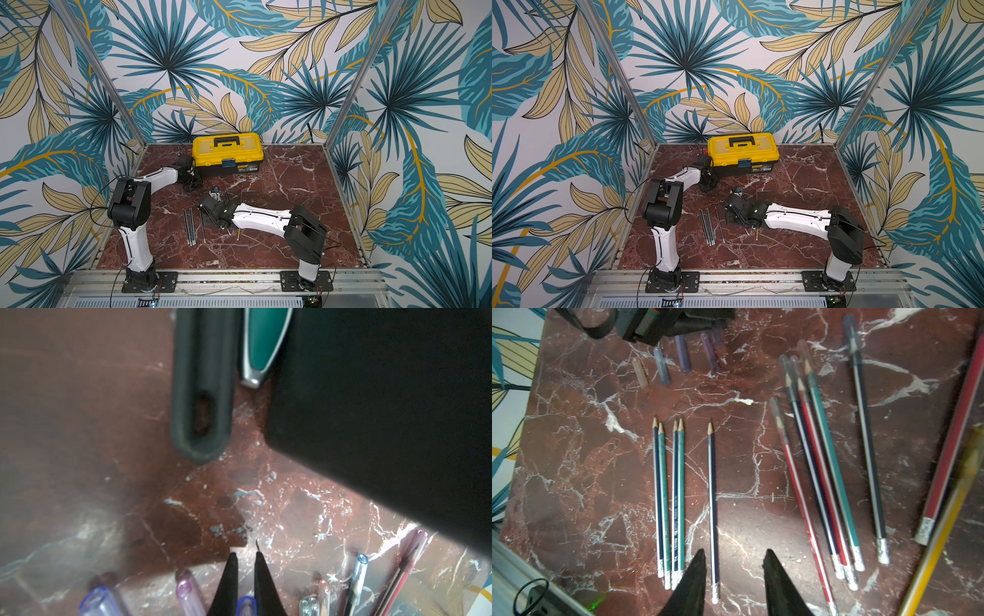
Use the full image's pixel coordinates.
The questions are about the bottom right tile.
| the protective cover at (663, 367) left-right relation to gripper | Left |
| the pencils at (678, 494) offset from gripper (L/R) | 67 mm left |
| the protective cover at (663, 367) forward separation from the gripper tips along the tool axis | 183 mm |
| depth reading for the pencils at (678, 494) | 204 mm |
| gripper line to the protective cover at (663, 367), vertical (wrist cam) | 88 mm up |
